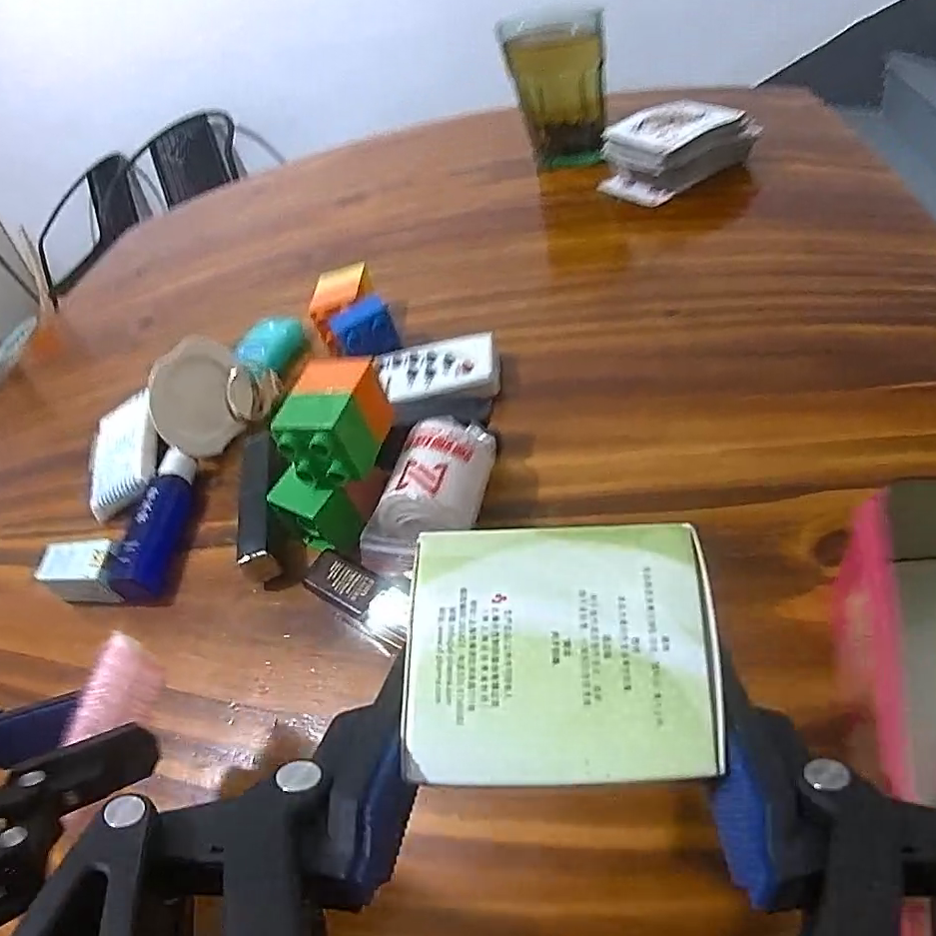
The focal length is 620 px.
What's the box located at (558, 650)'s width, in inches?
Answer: 2.0
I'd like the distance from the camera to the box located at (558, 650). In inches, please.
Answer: 3.7
